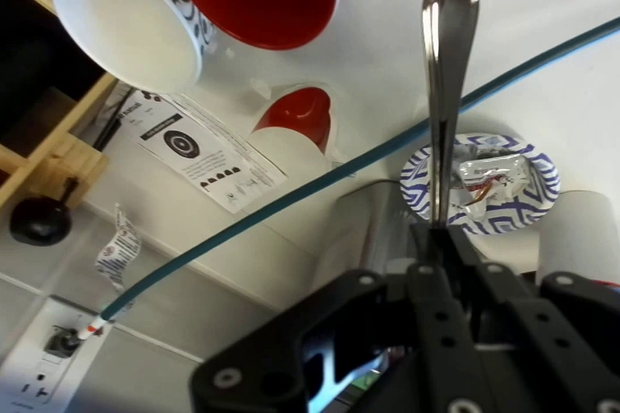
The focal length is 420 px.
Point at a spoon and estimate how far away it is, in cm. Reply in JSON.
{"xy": [39, 218], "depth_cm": 38.5}
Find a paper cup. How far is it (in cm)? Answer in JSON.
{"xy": [144, 38], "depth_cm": 25.7}
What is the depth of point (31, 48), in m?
0.391
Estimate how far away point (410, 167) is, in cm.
40.5
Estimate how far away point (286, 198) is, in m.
0.304
